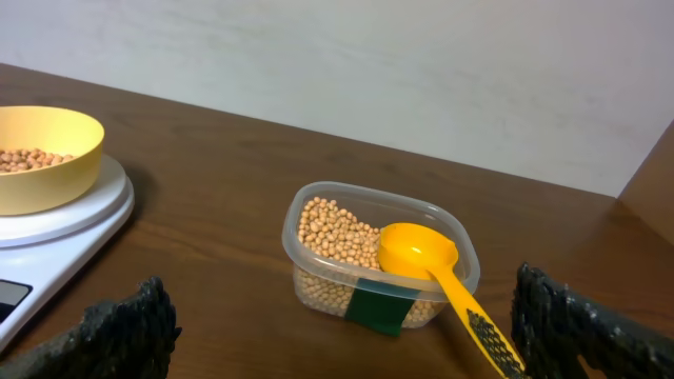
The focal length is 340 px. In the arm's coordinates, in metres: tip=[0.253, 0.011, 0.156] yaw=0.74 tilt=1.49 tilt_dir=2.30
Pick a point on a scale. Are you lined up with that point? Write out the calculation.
Scale: pixel (63, 237)
Spot straight below the gripper: below the picture
Gap right in the picture ≈ -0.195 m
Gap up in the picture ≈ 0.148 m
Picture right, in the arm's axes = (cos(yaw), sin(yaw)) = (cos(0.74), sin(0.74)) = (0.738, 0.674)
Picture up, in the arm's axes = (-sin(yaw), cos(yaw)) = (-0.674, 0.738)
Move = gap right × picture right + gap up × picture up = -0.195 × (0.738, 0.674) + 0.148 × (-0.674, 0.738) = (-0.244, -0.022) m
New position = tip + move = (0.253, 0.011) + (-0.244, -0.022) = (0.009, -0.011) m
Length of the move = √((-0.244)² + (-0.022)²) = 0.245 m
Lined up (within 0.02 m)? 0.245 ≥ 0.02, so no
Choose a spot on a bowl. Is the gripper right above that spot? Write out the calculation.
Bowl: pixel (80, 158)
Spot straight below the gripper: below the picture
Gap right in the picture ≈ -0.188 m
Gap up in the picture ≈ 0.173 m
Picture right, in the arm's axes = (cos(yaw), sin(yaw)) = (cos(0.74), sin(0.74)) = (0.738, 0.674)
Picture up, in the arm's axes = (-sin(yaw), cos(yaw)) = (-0.674, 0.738)
Move = gap right × picture right + gap up × picture up = -0.188 × (0.738, 0.674) + 0.173 × (-0.674, 0.738) = (-0.255, 0.001) m
New position = tip + move = (0.253, 0.011) + (-0.255, 0.001) = (-0.002, 0.012) m
Length of the move = √((-0.255)² + 0.001²) = 0.255 m
Lined up (within 0.02 m)? 0.255 ≥ 0.02, so no
